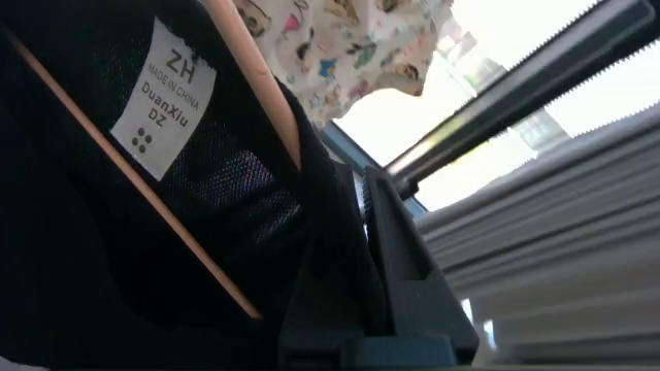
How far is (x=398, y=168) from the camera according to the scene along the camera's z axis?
139.1 cm

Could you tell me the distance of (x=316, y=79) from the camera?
1.736 feet

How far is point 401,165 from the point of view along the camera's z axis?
1.373 metres
